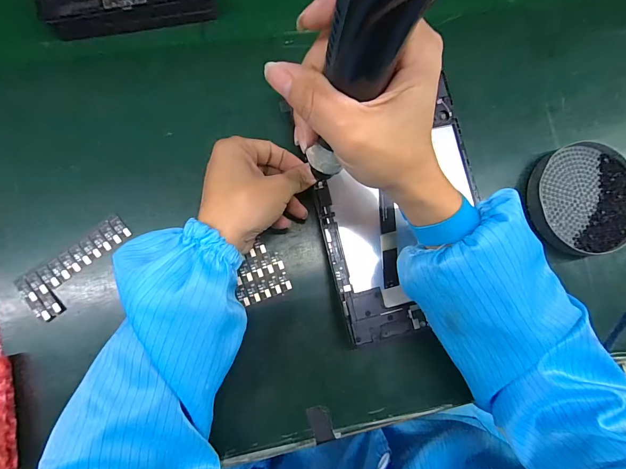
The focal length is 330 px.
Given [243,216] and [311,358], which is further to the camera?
[311,358]

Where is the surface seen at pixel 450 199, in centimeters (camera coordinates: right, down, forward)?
(8.9, -2.2, 20.9)

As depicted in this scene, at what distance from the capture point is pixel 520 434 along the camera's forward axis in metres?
0.241

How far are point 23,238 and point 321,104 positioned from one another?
29.2 centimetres

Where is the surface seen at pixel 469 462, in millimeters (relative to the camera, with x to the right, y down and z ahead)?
(150, 218, 299)

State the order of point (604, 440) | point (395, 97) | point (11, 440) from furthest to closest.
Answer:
point (11, 440)
point (604, 440)
point (395, 97)

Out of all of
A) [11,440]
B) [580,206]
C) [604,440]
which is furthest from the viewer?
[580,206]

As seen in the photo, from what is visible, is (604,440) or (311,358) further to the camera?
(311,358)

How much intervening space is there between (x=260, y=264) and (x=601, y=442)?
284 millimetres

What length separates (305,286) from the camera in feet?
1.010

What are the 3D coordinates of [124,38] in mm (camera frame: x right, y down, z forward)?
(-182, -190, 335)

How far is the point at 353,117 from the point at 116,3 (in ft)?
0.942

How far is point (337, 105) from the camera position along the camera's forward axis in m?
0.165

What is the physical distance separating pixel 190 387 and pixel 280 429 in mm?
119

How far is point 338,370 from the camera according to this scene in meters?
0.299

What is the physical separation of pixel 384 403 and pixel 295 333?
107 millimetres

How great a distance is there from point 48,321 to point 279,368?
200 mm

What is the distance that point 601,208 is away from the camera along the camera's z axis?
0.327 m

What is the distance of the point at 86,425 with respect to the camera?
20.4cm

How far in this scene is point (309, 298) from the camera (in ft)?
1.007

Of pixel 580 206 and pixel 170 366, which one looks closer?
pixel 170 366

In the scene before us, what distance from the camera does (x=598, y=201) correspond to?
0.327 m

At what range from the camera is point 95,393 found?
20.8 centimetres
